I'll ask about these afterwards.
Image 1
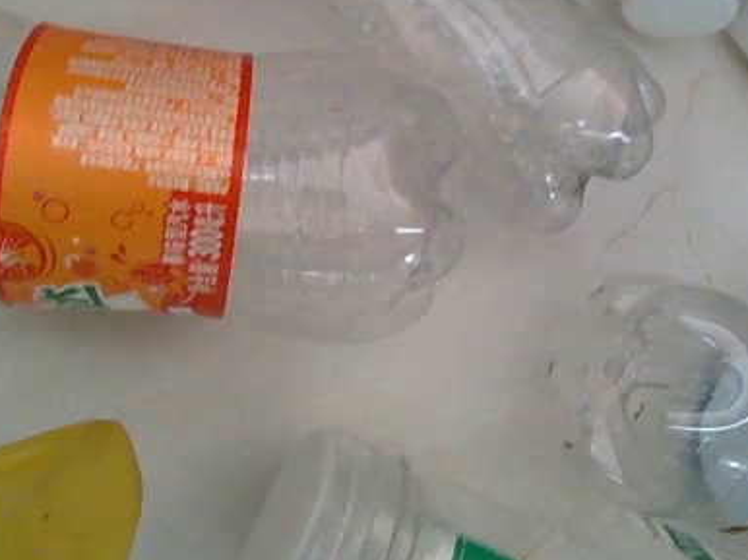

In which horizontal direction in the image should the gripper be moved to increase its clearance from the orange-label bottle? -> Right
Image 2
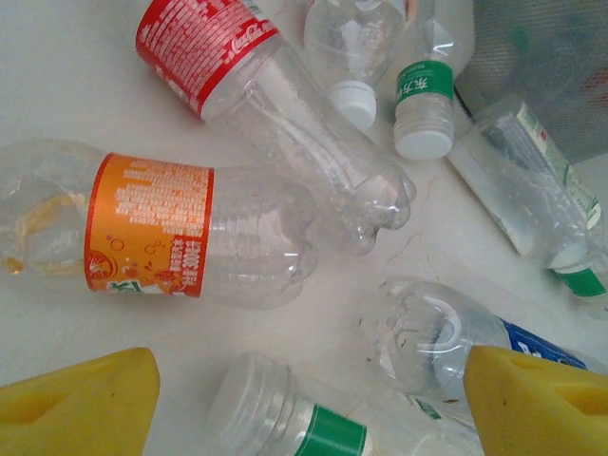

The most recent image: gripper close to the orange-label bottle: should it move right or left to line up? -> Left
